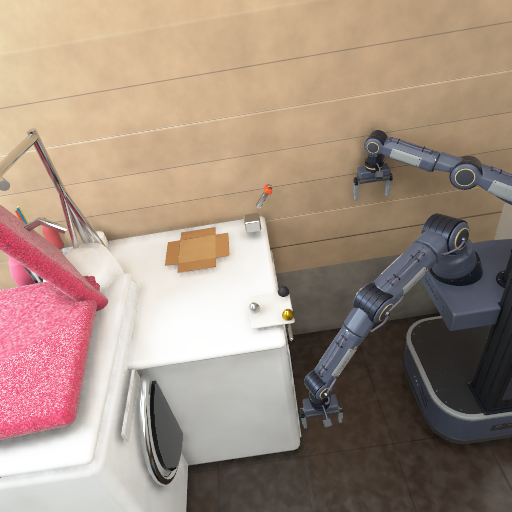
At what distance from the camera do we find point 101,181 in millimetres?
1546

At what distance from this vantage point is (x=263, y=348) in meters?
1.219

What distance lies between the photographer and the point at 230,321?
4.256 ft

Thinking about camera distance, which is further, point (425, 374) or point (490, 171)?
point (425, 374)

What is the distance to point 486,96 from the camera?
1459 mm

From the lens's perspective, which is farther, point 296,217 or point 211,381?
point 296,217

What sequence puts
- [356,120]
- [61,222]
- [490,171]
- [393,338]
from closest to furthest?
[490,171] → [356,120] → [61,222] → [393,338]

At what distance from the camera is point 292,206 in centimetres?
168.5

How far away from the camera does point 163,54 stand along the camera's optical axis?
50.81 inches

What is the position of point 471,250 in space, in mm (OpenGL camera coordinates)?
(676, 17, -1319)

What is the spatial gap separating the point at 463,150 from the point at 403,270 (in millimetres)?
671

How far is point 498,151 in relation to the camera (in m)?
1.601

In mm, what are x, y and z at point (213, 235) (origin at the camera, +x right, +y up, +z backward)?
(-165, 80, -1634)

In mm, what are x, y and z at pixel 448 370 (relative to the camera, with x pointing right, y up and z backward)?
(754, -448, -1647)

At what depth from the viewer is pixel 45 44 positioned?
4.091ft

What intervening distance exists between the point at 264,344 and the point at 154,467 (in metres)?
0.493

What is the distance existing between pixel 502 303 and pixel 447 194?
585mm

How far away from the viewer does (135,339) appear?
129.4 cm

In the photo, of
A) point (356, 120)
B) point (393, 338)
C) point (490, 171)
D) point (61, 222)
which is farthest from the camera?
point (393, 338)

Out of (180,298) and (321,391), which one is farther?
(180,298)

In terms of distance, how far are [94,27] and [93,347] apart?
928 mm

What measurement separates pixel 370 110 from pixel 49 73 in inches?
41.26

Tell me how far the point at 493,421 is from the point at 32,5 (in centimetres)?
200.3
